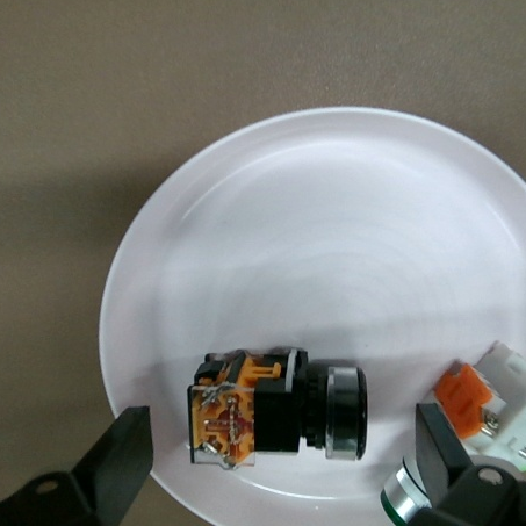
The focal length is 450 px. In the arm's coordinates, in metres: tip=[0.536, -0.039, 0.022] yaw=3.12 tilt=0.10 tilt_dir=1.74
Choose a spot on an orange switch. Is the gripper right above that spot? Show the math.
Orange switch: pixel (276, 408)
Going straight down, the gripper lands at: (283, 412)
Offset right in the picture ≈ -0.002 m
Offset up in the picture ≈ 0.002 m
Picture right, in the arm's axes = (cos(yaw), sin(yaw)) = (cos(3.12), sin(3.12)) = (-1.000, 0.022)
Picture up, in the arm's axes = (-sin(yaw), cos(yaw)) = (-0.022, -1.000)
Move = offset right × picture right + offset up × picture up = -0.002 × (-1.000, 0.022) + 0.002 × (-0.022, -1.000) = (0.002, -0.002) m
Goal = tip + move = (0.536, -0.039) + (0.002, -0.002) = (0.538, -0.041) m
Length of the move = √(0.002² + (-0.002)²) = 0.003 m
Lined up (within 0.02 m)? 0.003 < 0.02, so yes
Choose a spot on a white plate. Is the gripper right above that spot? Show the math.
White plate: pixel (333, 225)
Going straight down, the gripper lands at: (283, 412)
Offset right in the picture ≈ 0.021 m
Offset up in the picture ≈ 0.064 m
Picture right, in the arm's axes = (cos(yaw), sin(yaw)) = (cos(3.12), sin(3.12)) = (-1.000, 0.022)
Picture up, in the arm's axes = (-sin(yaw), cos(yaw)) = (-0.022, -1.000)
Move = offset right × picture right + offset up × picture up = 0.021 × (-1.000, 0.022) + 0.064 × (-0.022, -1.000) = (-0.022, -0.064) m
Goal = tip + move = (0.536, -0.039) + (-0.022, -0.064) = (0.514, -0.103) m
Length of the move = √((-0.022)² + (-0.064)²) = 0.068 m
Lined up (within 0.02 m)? 0.068 ≥ 0.02, so no
